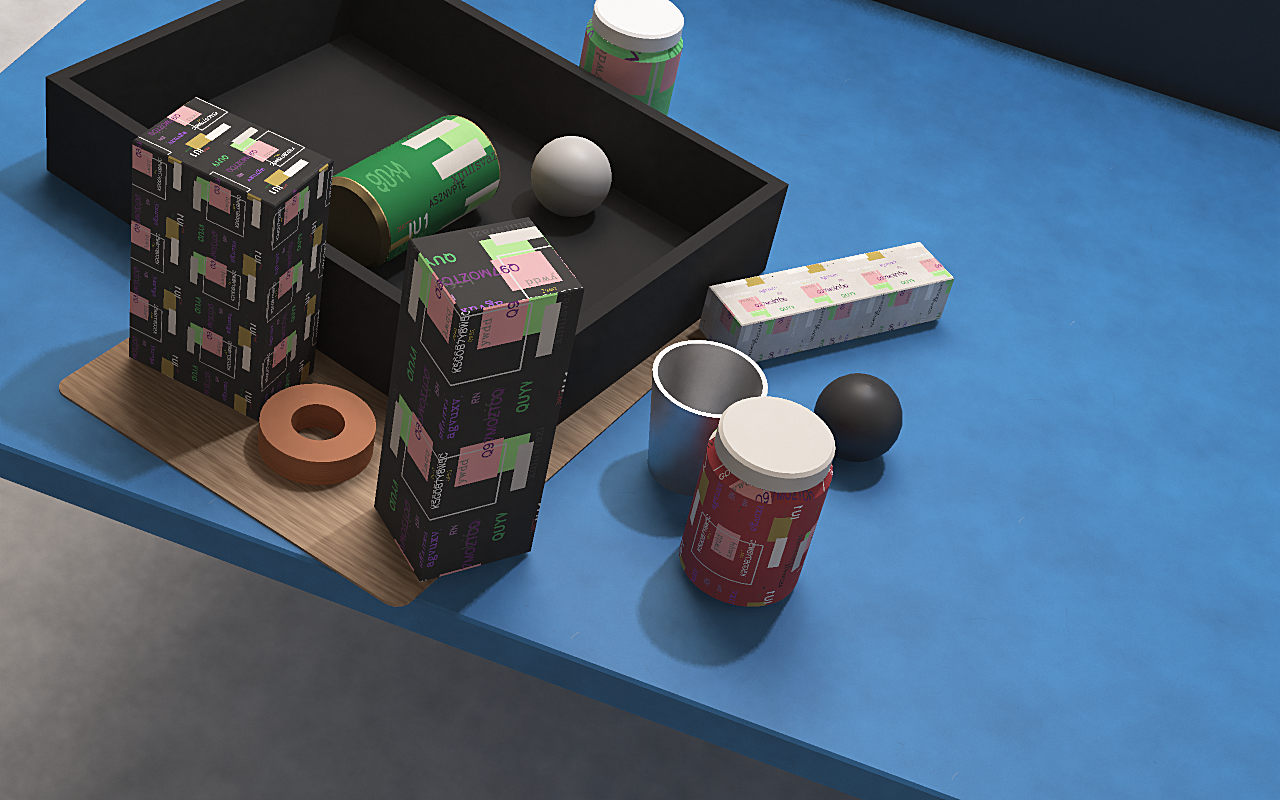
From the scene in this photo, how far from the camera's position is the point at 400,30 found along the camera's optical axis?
5.013 feet

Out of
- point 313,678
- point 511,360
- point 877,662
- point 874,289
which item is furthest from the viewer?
point 313,678

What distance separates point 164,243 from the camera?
1.177 meters

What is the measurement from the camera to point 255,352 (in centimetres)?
119.2

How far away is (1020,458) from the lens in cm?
133.2

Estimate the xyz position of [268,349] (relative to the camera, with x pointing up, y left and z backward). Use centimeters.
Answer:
(3.0, 21.9, -119.2)

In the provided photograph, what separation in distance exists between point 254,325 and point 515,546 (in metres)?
0.200

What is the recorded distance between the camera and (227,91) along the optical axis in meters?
1.475

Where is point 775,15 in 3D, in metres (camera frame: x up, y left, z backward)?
(0.326, -0.115, -1.712)

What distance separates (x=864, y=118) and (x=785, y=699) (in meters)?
0.626

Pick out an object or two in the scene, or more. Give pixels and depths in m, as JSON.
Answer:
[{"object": "can", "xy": [411, 190], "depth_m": 1.327}, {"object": "ball", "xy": [571, 176], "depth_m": 1.395}]

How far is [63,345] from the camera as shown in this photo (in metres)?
1.249

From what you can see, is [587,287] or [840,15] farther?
[840,15]

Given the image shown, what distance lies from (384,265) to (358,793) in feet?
2.113

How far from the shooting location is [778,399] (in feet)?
3.806

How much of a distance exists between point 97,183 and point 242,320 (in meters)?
0.229

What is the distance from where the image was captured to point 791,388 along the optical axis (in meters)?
1.344

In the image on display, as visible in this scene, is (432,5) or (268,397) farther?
(432,5)
